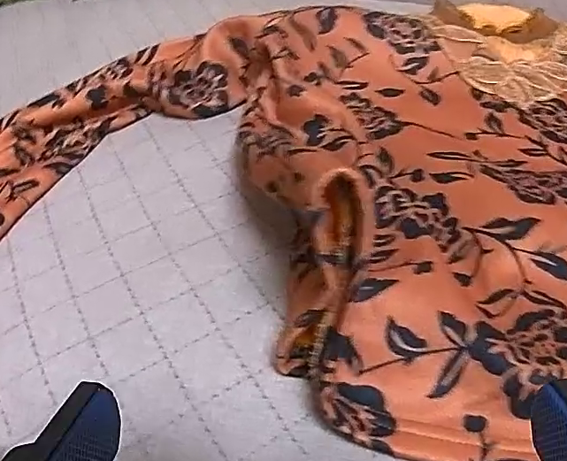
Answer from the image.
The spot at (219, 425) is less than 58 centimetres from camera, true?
yes

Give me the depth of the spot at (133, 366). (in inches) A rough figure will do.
Looks like 14 inches.

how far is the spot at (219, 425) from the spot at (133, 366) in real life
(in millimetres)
Approximately 78 millimetres.

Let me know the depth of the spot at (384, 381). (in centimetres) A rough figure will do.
The spot at (384, 381) sits about 28 centimetres away.

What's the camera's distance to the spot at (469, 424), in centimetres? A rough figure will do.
Roughly 26 centimetres.

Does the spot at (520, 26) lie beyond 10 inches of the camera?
yes

